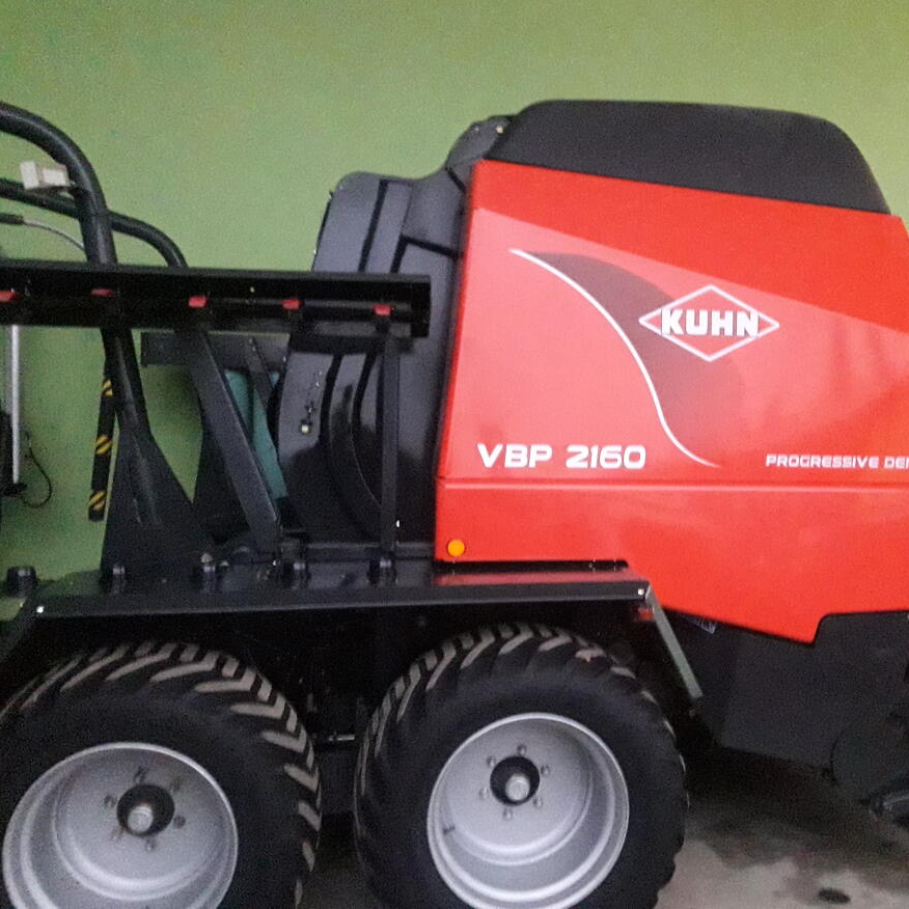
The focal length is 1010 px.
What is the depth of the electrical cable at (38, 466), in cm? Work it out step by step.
Edges: (31, 432), (29, 507)
Actual span ≈ 35.3 cm
Span in the image = √((31 - 29)² + (507 - 432)²) = 75 px
Depth = focal length × actual span / span in the image = 1010 × 35.3 / 75 = 475.4 cm
